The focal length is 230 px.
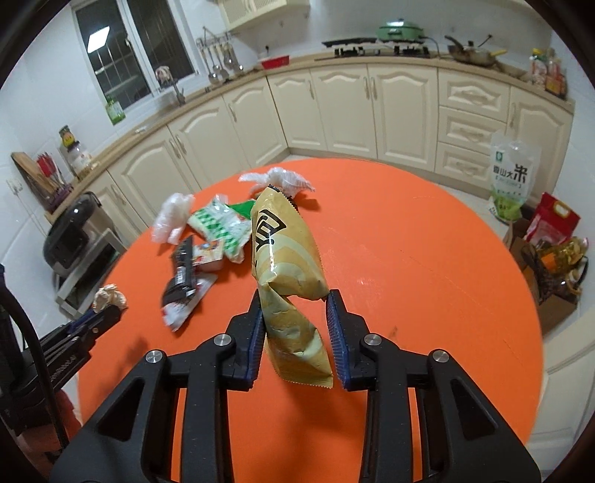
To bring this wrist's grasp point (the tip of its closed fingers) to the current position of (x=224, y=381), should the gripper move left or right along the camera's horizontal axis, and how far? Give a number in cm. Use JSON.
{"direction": "left", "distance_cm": 2.5}

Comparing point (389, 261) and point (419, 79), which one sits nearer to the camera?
point (389, 261)

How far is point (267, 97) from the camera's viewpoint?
5.037 ft

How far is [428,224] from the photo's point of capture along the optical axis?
0.213 metres

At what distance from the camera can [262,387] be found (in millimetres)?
148

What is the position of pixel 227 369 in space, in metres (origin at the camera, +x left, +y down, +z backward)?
(0.023, 0.044, -0.067)

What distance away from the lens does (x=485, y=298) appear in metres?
0.141

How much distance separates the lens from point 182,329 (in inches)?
8.00

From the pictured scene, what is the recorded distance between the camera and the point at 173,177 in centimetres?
121.5

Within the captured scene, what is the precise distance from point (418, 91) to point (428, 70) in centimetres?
14.8

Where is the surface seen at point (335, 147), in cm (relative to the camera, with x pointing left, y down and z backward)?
(-31.0, -69.6, -159.4)

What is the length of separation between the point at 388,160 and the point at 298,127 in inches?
29.41

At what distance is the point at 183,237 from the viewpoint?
310 millimetres

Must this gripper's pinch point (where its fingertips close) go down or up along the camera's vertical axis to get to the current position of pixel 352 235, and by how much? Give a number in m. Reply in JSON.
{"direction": "up", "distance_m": 0.042}

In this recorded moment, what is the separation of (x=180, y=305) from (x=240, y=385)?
17.7 cm

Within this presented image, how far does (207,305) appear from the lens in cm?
21.8

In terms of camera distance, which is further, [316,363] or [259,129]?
[259,129]

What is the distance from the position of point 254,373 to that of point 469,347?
0.158m

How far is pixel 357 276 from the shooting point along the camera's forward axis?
19.6 centimetres

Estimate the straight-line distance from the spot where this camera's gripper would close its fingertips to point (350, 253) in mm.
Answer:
105

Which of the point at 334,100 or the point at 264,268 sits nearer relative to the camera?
the point at 264,268

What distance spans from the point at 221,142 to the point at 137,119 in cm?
77.1

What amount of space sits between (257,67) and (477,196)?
2.102 m

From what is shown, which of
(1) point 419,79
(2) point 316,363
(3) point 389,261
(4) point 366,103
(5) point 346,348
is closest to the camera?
(5) point 346,348

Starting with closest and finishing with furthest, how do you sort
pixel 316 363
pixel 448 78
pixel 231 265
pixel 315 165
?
pixel 316 363 < pixel 231 265 < pixel 315 165 < pixel 448 78

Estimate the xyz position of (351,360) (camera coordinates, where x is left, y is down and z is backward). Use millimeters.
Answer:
(-20, 41, -70)

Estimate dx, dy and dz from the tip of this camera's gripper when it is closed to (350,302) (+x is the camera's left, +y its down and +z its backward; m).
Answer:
(-0.046, 0.015, -0.052)
